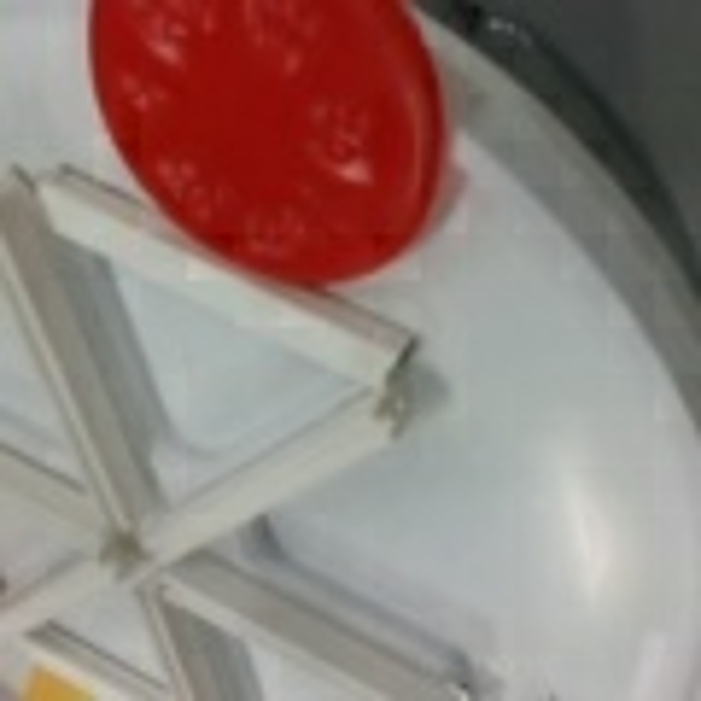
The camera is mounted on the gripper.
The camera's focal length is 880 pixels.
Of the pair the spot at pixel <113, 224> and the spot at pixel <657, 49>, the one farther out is the spot at pixel <657, 49>.
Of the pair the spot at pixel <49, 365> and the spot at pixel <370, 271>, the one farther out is the spot at pixel <49, 365>.
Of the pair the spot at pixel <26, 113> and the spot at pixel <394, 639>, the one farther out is the spot at pixel <394, 639>.
